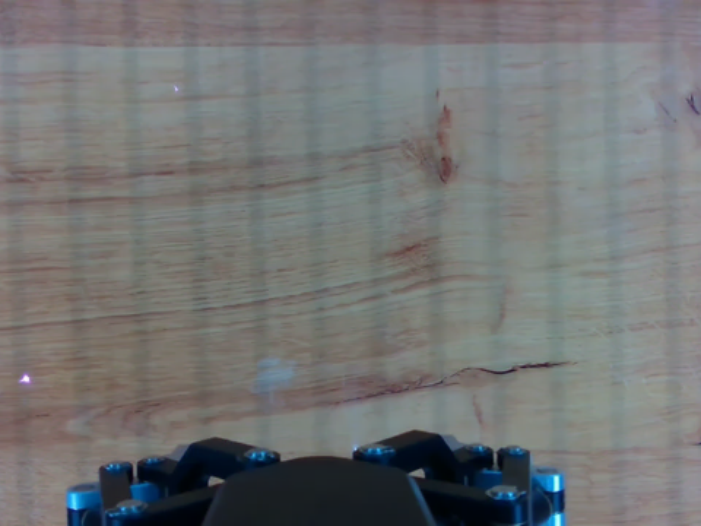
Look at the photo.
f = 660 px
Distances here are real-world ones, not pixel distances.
> Pixel (497, 189) is how far from pixel (154, 62)? No need to be exact. Reply in plain English.
My estimate is 25 cm.
> Depth to pixel (494, 412), please. No need to be exact. Reply in plain English.
The camera is 46 cm from pixel (494, 412).
> depth of pixel (497, 189)
No need to be exact. Reply in plain English.
About 46 cm.
> What is the distance between the camera and pixel (190, 197)? No need to be exact. Reply in plain English.
44 cm.
> How far off is pixel (246, 170) from whoever took this picture? No need to be exact. Reply in plain English.
It's 45 cm away.
> How far from the camera would you say pixel (9, 357) is? No need to be exact. Reply in plain English.
Estimated at 44 cm.
> Give the depth of pixel (117, 202) relative to the camera. No need to be exact. Reply in plain English.
44 cm.
